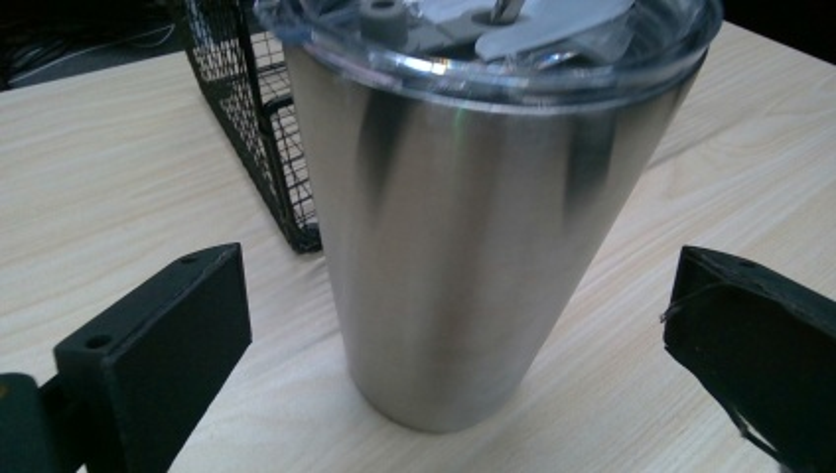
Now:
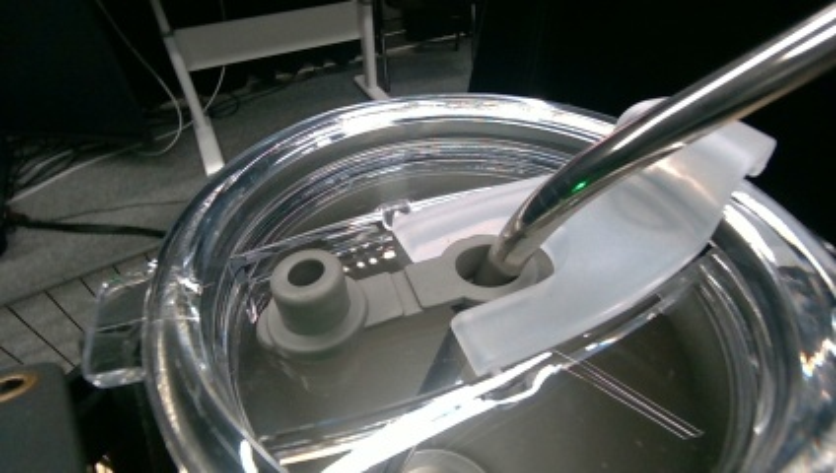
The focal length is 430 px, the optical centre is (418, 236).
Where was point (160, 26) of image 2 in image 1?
out of view
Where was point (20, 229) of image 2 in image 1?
hidden
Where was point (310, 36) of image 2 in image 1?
out of view
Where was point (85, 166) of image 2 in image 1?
[79, 55]
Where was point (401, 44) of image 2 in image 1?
out of view
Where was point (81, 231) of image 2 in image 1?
hidden
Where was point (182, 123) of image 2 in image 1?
[175, 19]
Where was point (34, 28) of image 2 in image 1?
out of view
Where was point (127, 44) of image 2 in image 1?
out of view
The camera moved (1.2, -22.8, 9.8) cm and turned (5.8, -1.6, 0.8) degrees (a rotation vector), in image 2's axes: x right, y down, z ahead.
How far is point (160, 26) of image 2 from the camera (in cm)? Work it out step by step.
Same point in image 1: out of view, so can't triangulate
Estimated depth: about 142.6 cm
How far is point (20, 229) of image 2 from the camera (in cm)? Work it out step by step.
Same point in image 1: hidden, so can't triangulate
Estimated depth: about 130.9 cm
